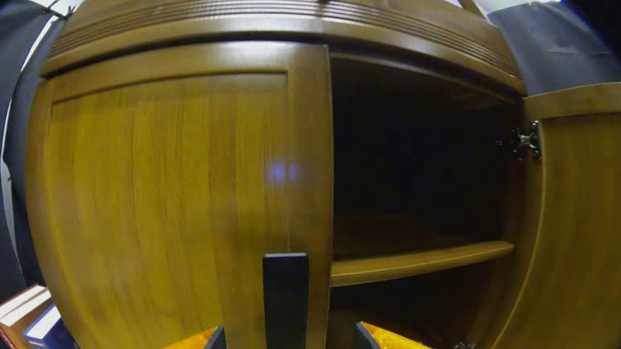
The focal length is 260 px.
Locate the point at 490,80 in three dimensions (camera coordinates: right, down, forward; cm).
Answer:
(20.7, -13.5, 22.7)

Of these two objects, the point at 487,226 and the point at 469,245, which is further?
the point at 487,226

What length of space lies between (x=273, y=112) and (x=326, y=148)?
0.049 meters

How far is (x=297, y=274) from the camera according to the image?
156 mm

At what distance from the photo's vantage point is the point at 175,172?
0.544 ft

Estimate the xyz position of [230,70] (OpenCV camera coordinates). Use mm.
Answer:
(-56, -90, 171)

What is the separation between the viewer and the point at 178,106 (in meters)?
0.164

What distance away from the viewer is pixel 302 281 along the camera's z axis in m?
0.157

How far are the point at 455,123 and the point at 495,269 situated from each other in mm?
266

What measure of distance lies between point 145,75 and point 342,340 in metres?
0.551

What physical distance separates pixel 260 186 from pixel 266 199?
0.012m

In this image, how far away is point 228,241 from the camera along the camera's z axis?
0.176m

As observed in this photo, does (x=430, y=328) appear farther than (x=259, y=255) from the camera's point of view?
Yes

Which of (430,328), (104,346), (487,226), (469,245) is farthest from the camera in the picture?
(430,328)

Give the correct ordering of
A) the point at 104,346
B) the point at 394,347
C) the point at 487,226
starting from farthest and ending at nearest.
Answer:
the point at 487,226
the point at 104,346
the point at 394,347

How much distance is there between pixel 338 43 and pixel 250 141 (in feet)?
0.398

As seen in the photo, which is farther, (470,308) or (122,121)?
(470,308)

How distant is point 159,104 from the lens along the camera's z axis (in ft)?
0.525

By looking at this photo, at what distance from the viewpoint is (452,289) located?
0.365 m

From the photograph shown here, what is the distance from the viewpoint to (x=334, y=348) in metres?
0.381

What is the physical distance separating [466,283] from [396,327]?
7.98 inches

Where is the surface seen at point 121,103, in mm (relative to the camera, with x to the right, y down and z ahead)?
(-141, -70, 152)

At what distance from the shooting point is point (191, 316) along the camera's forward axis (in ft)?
0.556
